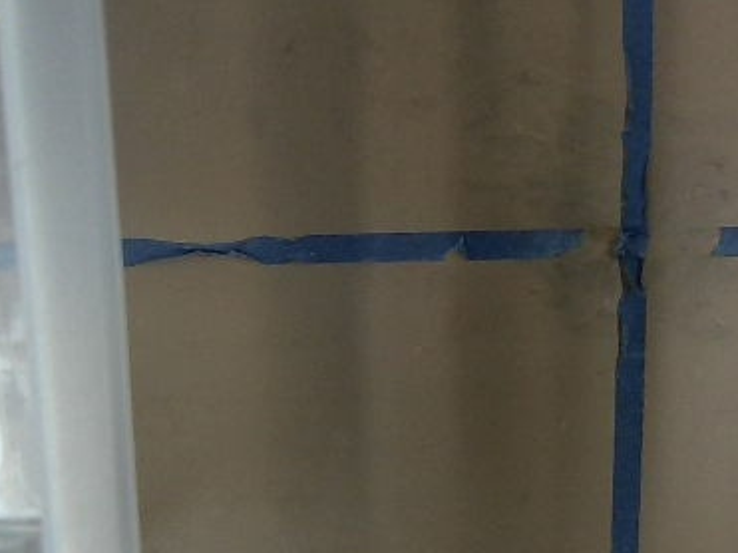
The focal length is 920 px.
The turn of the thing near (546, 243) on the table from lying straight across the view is 2 deg.
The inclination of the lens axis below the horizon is 80 deg.
